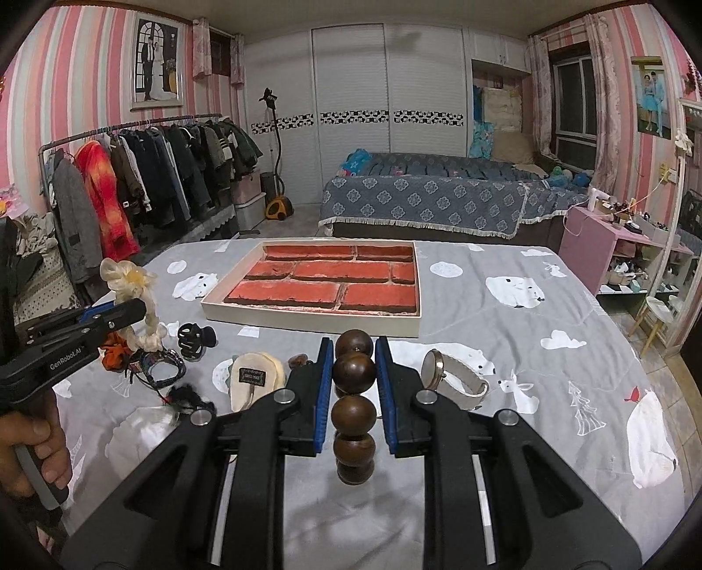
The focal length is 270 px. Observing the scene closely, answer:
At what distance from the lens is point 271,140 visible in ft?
10.600

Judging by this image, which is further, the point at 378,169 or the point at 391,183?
the point at 378,169

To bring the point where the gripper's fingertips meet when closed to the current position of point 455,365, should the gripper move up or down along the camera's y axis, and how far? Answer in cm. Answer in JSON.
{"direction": "down", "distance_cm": 6.1}

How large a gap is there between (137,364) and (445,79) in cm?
378.2

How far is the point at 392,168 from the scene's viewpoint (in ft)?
8.685

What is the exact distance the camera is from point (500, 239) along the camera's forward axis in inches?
60.99

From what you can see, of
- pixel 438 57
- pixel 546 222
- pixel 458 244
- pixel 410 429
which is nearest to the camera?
pixel 410 429

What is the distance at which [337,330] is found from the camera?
0.353 meters

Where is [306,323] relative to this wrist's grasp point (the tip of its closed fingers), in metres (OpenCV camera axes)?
(-0.061, 0.023, 0.228)

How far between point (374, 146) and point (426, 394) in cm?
357.0

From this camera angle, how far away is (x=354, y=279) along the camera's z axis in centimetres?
47.7

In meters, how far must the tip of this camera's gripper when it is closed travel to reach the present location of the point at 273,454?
0.081

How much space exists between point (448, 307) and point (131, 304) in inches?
15.39

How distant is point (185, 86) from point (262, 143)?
4.906 ft

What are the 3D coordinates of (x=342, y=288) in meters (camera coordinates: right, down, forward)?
(-0.013, 0.015, 0.453)

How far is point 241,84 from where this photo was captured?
272.8 cm

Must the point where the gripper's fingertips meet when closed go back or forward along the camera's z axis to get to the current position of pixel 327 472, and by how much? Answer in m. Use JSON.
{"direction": "forward", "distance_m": 0.062}

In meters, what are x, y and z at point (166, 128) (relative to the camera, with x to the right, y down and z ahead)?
(-1.339, -1.096, 1.397)

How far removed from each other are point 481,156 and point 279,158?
261.8cm

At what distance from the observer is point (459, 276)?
17.97 inches

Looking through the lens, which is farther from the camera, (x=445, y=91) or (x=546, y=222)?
(x=445, y=91)

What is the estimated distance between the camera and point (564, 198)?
1.333 metres

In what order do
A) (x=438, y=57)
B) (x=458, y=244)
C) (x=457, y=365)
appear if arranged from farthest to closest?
(x=438, y=57) > (x=458, y=244) > (x=457, y=365)

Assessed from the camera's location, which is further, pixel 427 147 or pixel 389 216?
pixel 427 147

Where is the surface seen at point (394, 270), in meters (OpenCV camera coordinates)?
(0.081, -0.015, 0.492)

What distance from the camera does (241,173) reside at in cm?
237.3

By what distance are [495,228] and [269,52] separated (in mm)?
3511
